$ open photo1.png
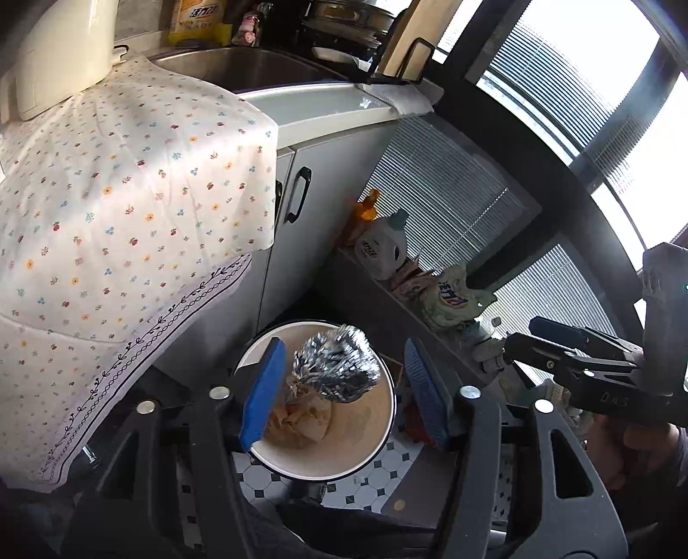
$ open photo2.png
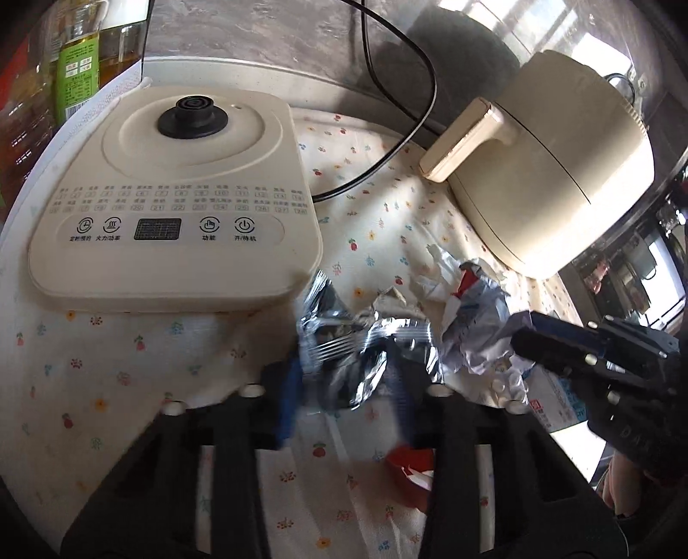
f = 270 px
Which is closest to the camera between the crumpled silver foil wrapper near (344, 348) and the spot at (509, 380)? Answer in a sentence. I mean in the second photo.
Depth-wise, of the crumpled silver foil wrapper near (344, 348) and the spot at (509, 380), the nearer is the crumpled silver foil wrapper near (344, 348).
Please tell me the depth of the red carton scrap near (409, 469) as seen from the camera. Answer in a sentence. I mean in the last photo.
Along the camera's viewing axis, the red carton scrap near (409, 469) is 0.098 metres out.
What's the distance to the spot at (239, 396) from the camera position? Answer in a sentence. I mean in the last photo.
Relative to the camera, the spot at (239, 396) sits at a depth of 0.074 metres.
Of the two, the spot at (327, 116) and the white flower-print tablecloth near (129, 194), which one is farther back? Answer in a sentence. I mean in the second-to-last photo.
Comparing how far the spot at (327, 116) and the white flower-print tablecloth near (129, 194) are from the camera, the farther is the spot at (327, 116).
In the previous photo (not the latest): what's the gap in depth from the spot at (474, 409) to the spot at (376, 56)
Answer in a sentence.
From the camera, the spot at (376, 56) is more distant than the spot at (474, 409) by 0.283 metres.
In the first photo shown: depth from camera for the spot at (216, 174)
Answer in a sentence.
The range from the camera to the spot at (216, 174) is 0.212 metres.
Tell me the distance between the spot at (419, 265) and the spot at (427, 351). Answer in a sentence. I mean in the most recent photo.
Measured point to point, the spot at (419, 265) and the spot at (427, 351) are 0.089 metres apart.
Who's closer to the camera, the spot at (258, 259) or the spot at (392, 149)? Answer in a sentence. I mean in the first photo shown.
Between the spot at (258, 259) and the spot at (392, 149), the one closer to the camera is the spot at (258, 259).
